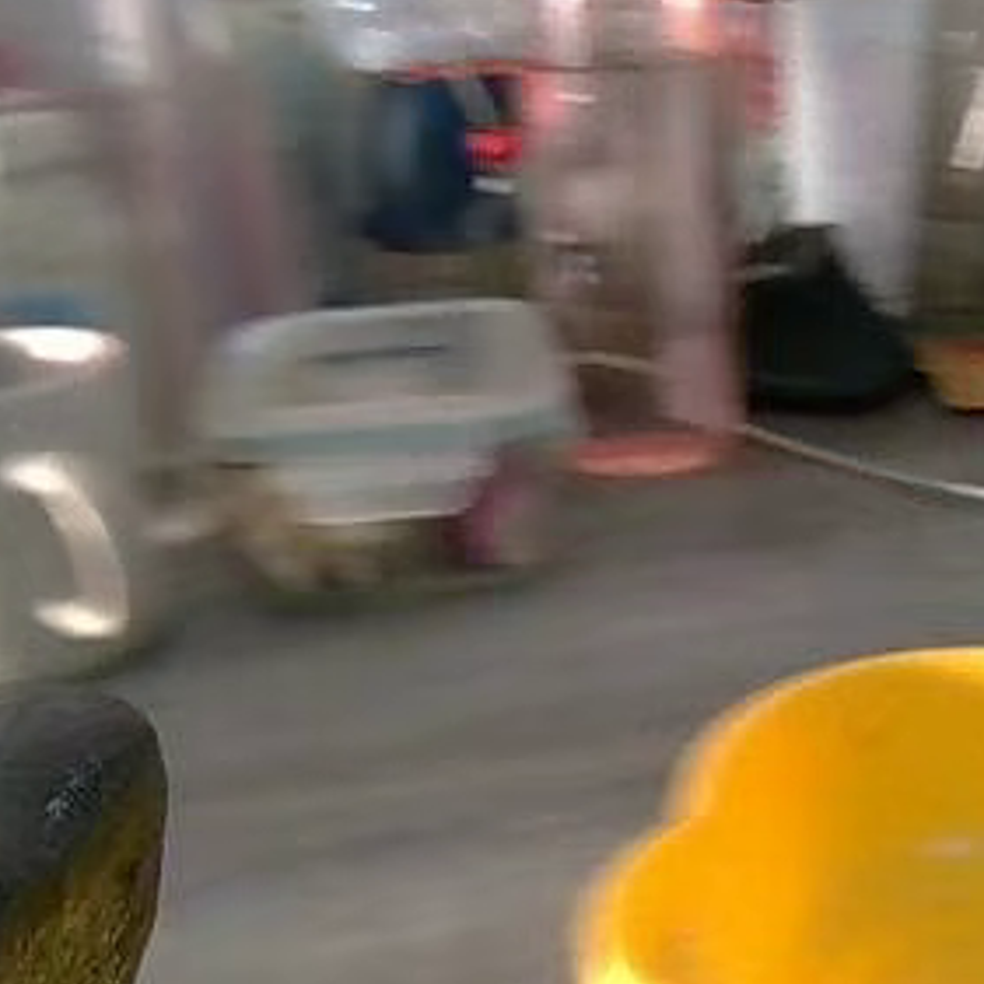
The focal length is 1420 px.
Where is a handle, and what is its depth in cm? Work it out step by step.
Pixel: (96, 614)
Edge pixels: (42, 452), (93, 638)
Apparent size = √((93 − 42)² + (638 − 452)²) = 193 px
True size ≈ 5.1 cm
Depth = focal length × true size / apparent size = 1420 × 5.1 / 193 = 37.5 cm
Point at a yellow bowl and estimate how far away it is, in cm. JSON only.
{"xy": [828, 957], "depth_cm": 24.0}
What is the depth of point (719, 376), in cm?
53.1
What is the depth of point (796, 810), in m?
0.239
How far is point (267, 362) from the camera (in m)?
0.451
